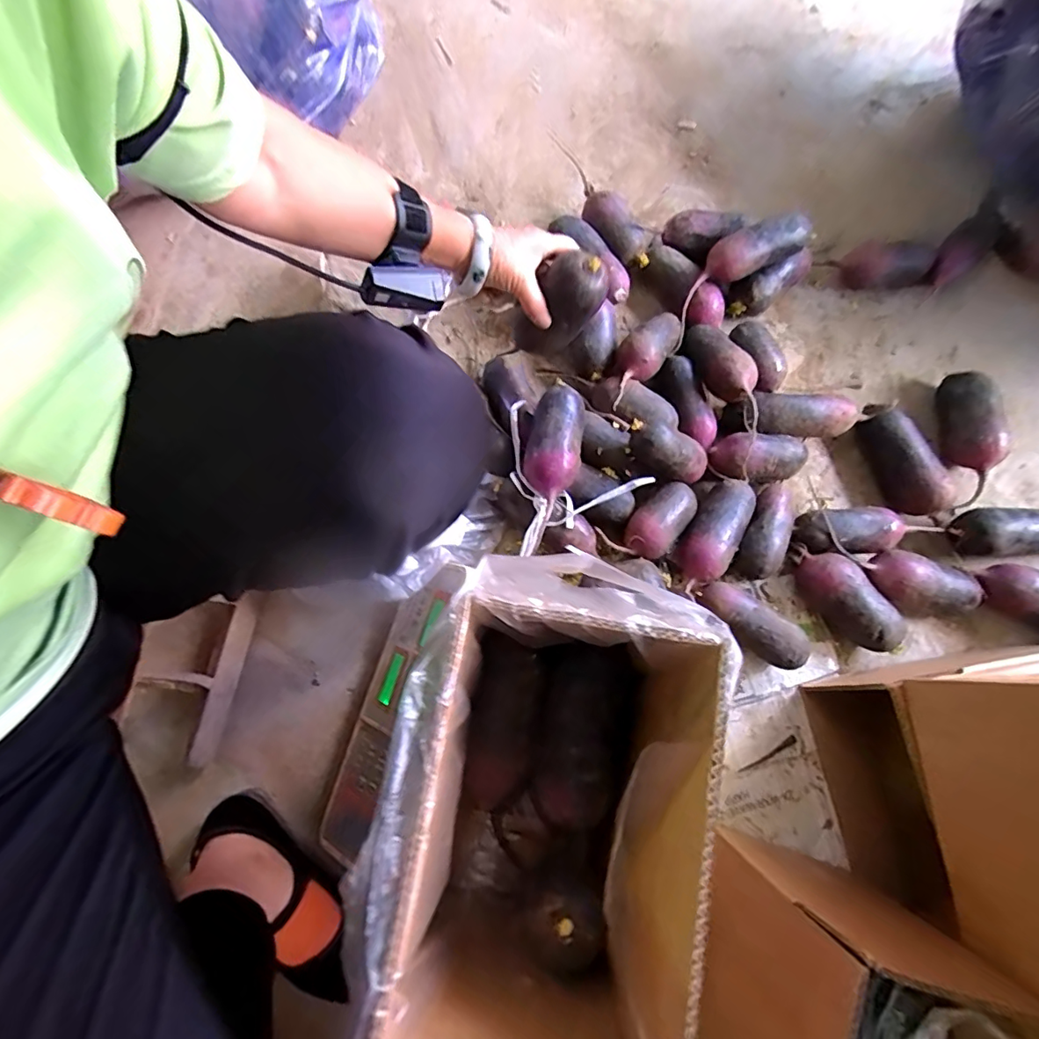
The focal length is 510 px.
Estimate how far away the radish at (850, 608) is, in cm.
59.6
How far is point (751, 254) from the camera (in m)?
0.649
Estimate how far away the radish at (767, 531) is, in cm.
61.5
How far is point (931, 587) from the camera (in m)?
0.582
